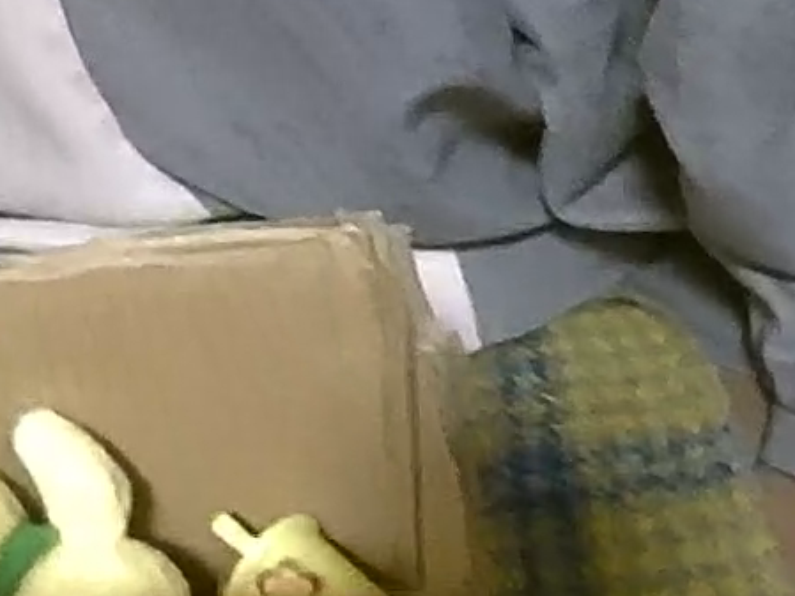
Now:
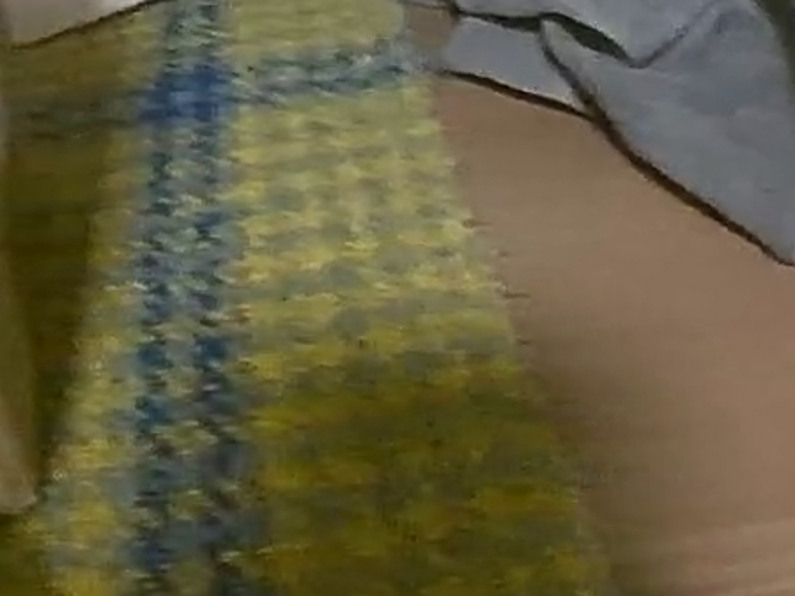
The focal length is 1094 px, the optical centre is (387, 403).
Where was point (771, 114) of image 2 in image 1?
out of view
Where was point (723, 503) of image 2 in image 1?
out of view
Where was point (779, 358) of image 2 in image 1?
out of view
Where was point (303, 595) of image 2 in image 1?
out of view
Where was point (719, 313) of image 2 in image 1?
out of view
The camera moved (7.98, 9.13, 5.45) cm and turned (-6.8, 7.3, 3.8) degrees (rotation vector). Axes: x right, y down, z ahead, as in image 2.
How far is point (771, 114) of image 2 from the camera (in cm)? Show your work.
In image 1: out of view, so can't triangulate
Depth ≈ 31.8 cm
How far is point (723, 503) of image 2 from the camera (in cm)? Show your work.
In image 1: out of view, so can't triangulate
Depth ≈ 25.2 cm
